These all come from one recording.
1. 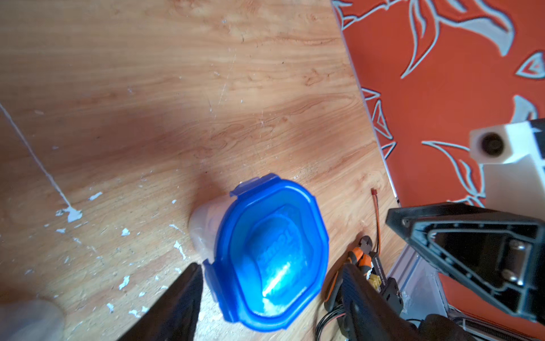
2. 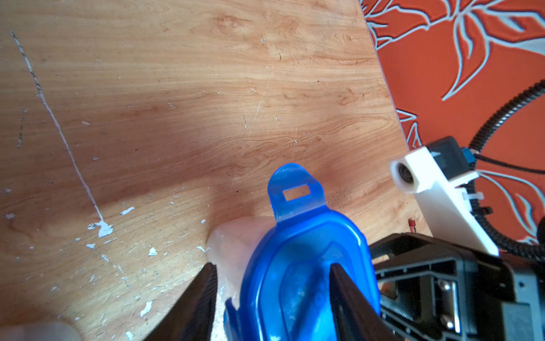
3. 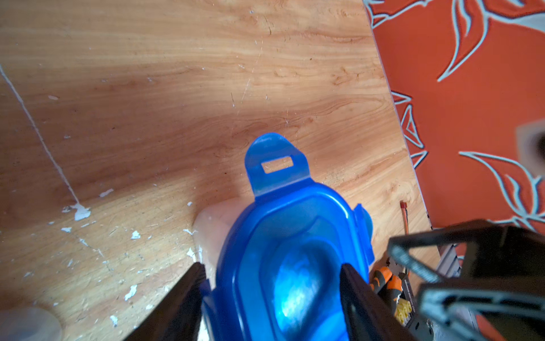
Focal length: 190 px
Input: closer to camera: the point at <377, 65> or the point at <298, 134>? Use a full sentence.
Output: Comparing how far the point at <377, 65> and the point at <298, 134> are from the camera, the nearer is the point at <298, 134>.
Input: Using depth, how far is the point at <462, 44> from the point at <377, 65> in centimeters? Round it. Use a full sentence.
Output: In the real scene, the point at <462, 44> and the point at <377, 65> are separated by 16 centimetres, point to point.
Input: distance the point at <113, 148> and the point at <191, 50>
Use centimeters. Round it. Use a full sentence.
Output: distance from the point at <113, 148> to the point at <191, 50> is roughly 13 centimetres
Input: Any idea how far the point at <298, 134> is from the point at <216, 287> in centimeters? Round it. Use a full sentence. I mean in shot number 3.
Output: Measured point to point, the point at <298, 134> and the point at <216, 287> are 23 centimetres apart.
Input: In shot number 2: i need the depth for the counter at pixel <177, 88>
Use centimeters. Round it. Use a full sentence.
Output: Relative to the camera, the counter at pixel <177, 88> sits at a depth of 22 centimetres.
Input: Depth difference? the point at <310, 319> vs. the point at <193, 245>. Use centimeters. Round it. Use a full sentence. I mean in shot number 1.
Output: With the point at <193, 245> set to zero depth, the point at <310, 319> sits at 7 centimetres.
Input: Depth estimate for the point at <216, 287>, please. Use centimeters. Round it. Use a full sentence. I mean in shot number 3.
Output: The distance from the camera to the point at <216, 287> comes out to 8 centimetres.
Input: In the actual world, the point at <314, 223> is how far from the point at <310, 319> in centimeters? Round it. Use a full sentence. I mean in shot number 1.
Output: As the crow flies, the point at <314, 223> to the point at <310, 319> is 24 centimetres.
